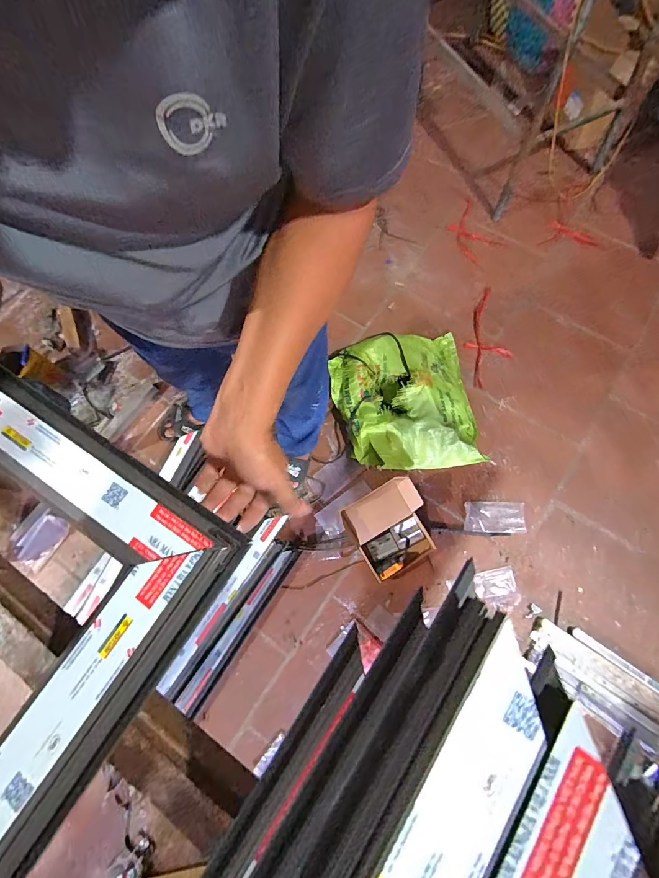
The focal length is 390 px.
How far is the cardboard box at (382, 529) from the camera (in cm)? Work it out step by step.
Edges: (371, 492), (415, 563)
Real span ~ 24.8 cm
Span in pixels = sqrt((415 - 371)**2 + (563 - 492)**2) = 84 px
Distance from the camera = focal length * real span / span in pixels = 390 * 24.8 / 84 = 115.1 cm
